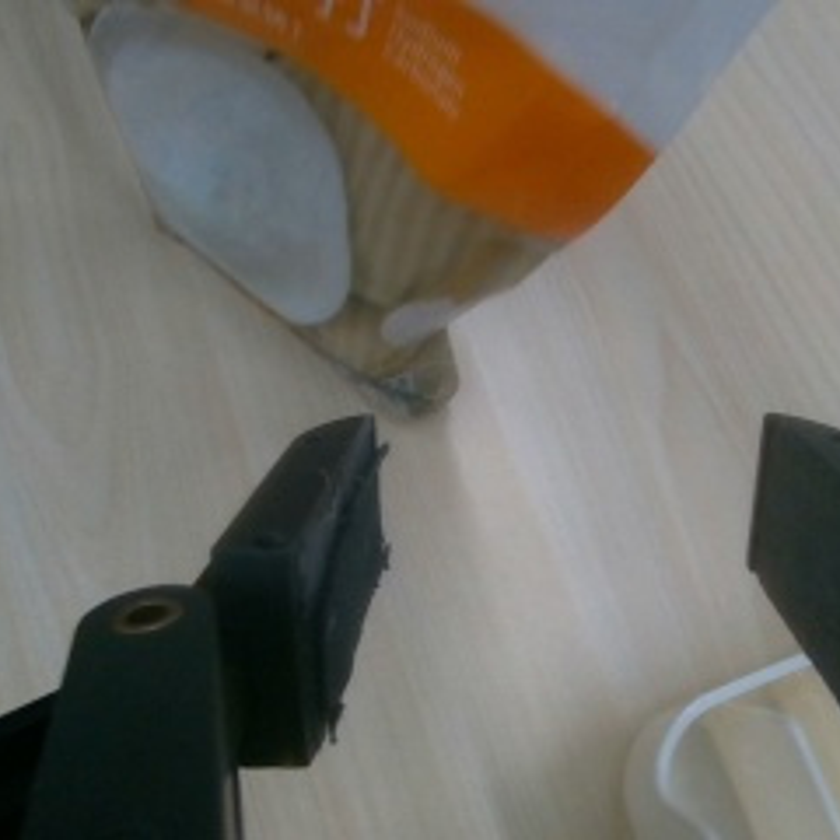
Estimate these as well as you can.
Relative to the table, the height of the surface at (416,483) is zero millimetres.
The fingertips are one hundred thirty-three millimetres off the table.
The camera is two hundred thirty-eight millimetres above the table.
